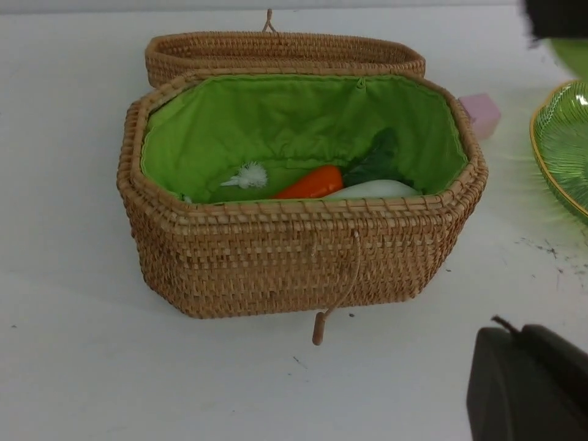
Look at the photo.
Is the basket nearer to the camera than the orange carrot, or the other way round?
the basket
I need the width of the basket.
approx. 25.9 cm
